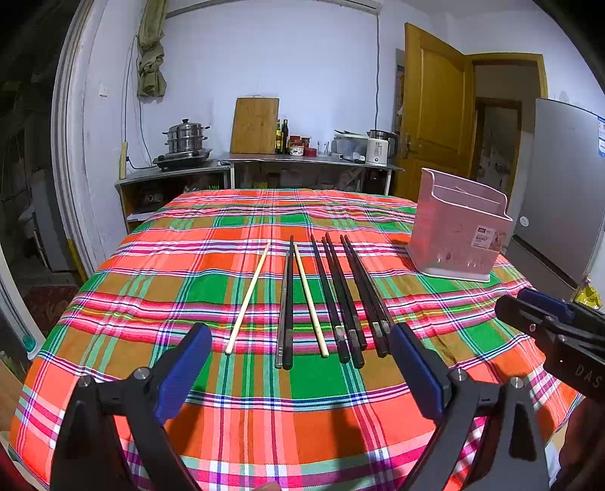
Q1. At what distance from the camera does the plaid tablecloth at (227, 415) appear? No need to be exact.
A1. ~13 cm

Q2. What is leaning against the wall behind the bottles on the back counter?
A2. a wooden cutting board

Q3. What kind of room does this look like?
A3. It looks like a home kitchen with white walls.

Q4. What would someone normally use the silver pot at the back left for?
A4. It is normally used for cooking or steaming food.

